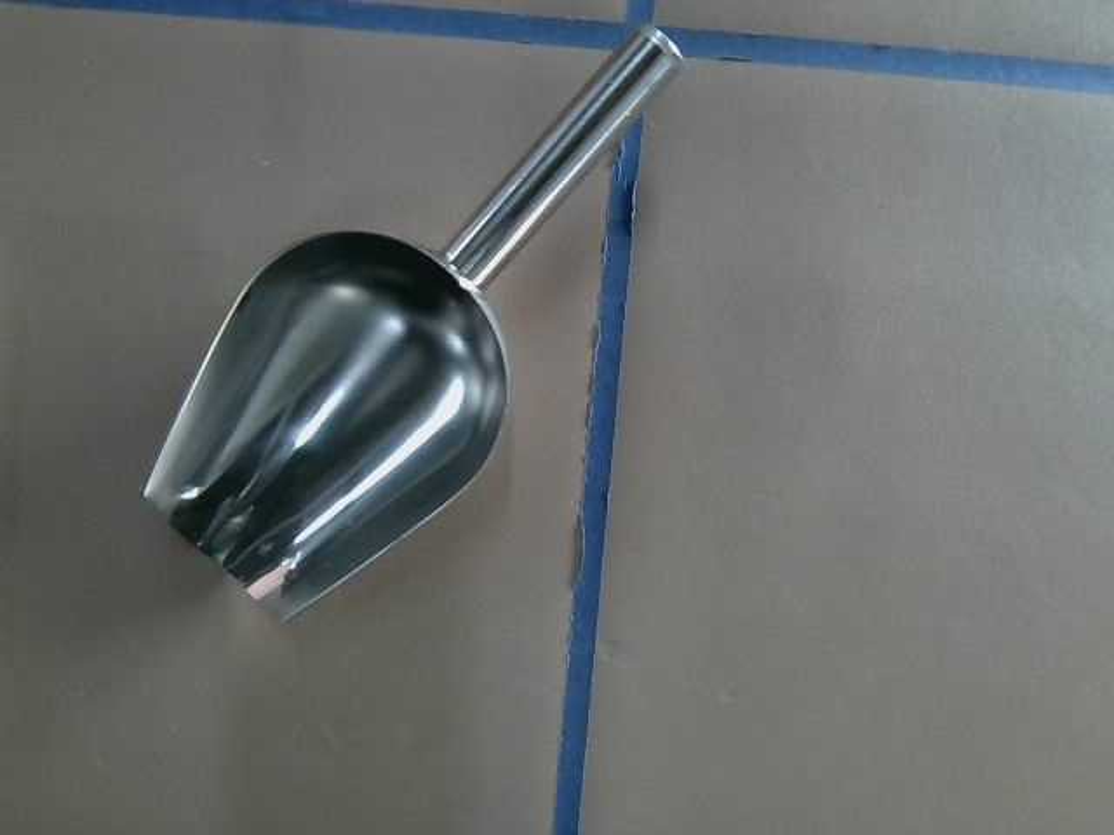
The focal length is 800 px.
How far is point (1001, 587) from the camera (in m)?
0.305
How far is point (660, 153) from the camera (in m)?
0.296
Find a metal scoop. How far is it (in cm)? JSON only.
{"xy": [345, 404], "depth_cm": 27.6}
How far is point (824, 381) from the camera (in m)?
0.300
